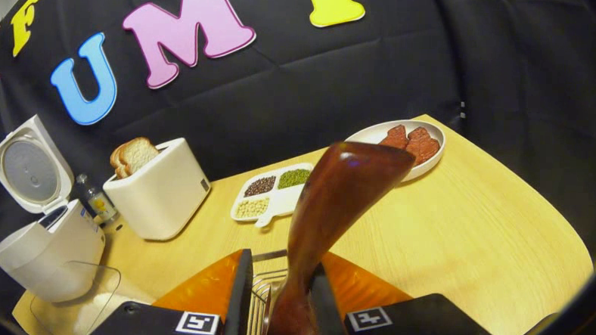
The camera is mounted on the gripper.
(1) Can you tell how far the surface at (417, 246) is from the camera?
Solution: 24.0 centimeters
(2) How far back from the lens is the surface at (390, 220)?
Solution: 29.5 centimeters
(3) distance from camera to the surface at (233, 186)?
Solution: 56.2 centimeters
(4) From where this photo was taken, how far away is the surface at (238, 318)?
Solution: 7.5 centimeters
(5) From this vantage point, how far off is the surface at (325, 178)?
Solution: 8.3 centimeters
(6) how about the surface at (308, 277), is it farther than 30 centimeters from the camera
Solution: no
